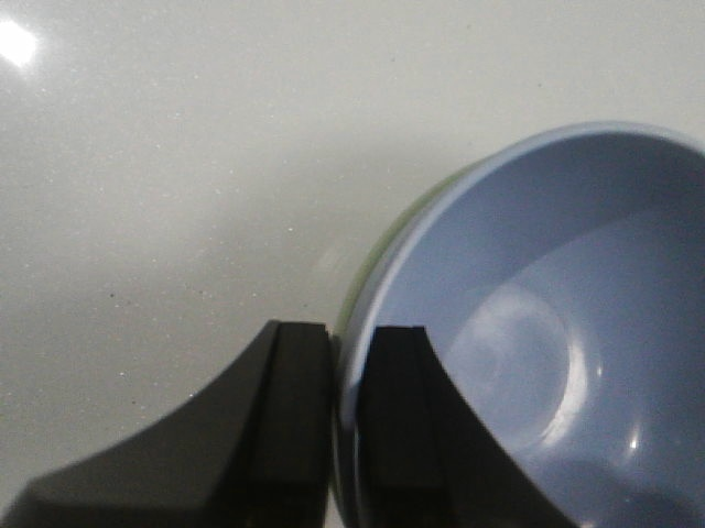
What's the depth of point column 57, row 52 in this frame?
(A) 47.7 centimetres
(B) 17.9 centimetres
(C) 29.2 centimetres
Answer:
(B)
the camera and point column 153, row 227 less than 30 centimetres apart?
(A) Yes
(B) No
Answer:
(A)
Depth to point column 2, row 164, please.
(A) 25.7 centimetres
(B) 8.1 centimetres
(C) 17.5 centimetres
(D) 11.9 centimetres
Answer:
(C)
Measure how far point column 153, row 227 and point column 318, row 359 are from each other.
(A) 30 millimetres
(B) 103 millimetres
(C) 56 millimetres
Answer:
(B)
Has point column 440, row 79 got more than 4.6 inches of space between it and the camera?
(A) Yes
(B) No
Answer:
(A)
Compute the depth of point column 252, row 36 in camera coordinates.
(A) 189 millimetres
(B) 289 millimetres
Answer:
(A)
